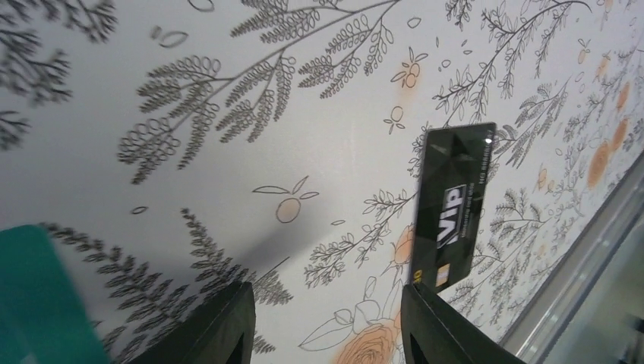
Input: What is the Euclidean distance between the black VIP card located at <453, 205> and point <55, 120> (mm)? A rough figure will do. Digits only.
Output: 147
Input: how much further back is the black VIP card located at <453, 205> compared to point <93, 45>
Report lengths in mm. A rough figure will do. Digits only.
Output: 90
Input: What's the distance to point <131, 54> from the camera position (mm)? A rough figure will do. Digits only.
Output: 67
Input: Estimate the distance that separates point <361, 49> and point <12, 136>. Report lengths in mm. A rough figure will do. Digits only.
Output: 86
